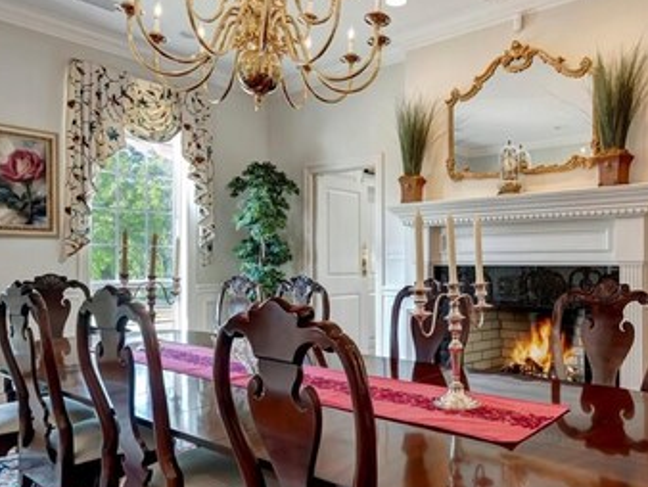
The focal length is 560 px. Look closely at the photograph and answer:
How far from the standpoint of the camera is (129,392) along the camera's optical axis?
1.59 metres

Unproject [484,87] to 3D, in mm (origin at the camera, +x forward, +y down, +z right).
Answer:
(4005, -1126, 1172)

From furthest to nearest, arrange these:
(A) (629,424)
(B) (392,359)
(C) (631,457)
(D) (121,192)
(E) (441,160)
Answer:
1. (D) (121,192)
2. (E) (441,160)
3. (B) (392,359)
4. (A) (629,424)
5. (C) (631,457)

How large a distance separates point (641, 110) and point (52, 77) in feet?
13.7

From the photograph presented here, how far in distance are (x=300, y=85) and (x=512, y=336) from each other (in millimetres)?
3204

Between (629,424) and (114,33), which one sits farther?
(114,33)

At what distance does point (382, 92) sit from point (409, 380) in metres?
3.52

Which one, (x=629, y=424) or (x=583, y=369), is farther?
(x=583, y=369)

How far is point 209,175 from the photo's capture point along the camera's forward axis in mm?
5308

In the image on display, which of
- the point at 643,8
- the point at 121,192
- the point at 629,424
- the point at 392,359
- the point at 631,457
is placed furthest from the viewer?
the point at 121,192

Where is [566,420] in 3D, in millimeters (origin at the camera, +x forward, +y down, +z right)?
(1481, 494, 677)

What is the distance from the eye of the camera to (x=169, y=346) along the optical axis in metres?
2.99

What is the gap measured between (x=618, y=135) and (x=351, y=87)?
102 inches

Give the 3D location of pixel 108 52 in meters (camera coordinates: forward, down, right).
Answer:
(4.82, -1.54, -1.72)

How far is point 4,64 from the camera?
4.29m

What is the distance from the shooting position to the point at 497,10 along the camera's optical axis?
3.93 m

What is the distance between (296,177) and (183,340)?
2.76 m

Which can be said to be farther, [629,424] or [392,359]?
[392,359]

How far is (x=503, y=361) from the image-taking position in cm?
408

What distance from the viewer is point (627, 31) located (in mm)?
3322

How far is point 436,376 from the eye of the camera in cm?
210

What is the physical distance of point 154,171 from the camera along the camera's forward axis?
5.22 meters

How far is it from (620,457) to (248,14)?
6.99 ft
